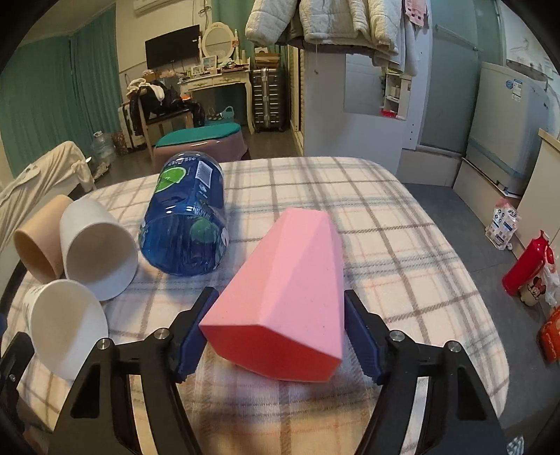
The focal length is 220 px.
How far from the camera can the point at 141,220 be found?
0.224m

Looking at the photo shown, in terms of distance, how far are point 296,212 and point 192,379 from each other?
12.9 cm

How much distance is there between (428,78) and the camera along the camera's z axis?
788 millimetres

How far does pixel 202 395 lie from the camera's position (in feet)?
0.315

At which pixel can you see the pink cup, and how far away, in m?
[283,280], 0.086 m

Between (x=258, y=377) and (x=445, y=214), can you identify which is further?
(x=445, y=214)

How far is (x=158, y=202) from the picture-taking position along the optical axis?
133 mm

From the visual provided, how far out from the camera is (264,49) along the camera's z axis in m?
1.689

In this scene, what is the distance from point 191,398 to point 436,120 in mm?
1607

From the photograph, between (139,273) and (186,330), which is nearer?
(186,330)

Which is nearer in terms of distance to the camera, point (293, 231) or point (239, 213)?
point (293, 231)

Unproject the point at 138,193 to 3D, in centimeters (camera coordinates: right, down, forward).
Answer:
(-21.5, -6.3, 27.3)

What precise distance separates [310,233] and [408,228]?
0.457 feet

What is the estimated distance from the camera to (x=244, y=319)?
71 millimetres

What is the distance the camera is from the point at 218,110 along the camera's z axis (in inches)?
79.90

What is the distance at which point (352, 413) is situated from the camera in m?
0.086

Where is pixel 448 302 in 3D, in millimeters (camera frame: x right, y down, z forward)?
(136, 54, 129)

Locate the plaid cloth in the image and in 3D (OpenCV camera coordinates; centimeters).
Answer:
(402,224), at (12.8, -1.1, 20.0)

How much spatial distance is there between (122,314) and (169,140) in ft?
2.230
